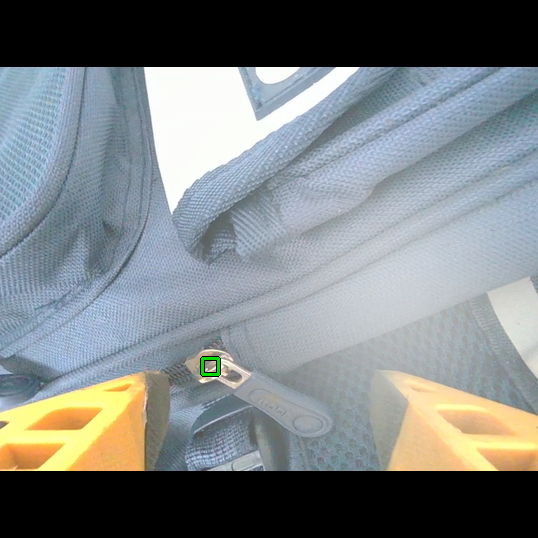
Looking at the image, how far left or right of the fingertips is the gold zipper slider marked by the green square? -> Left: 0.017 metres
